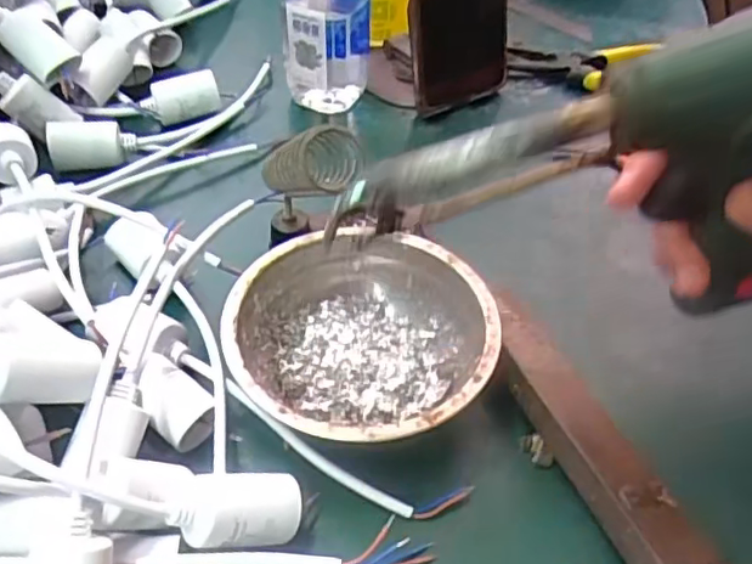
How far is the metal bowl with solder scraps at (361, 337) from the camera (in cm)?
35.7
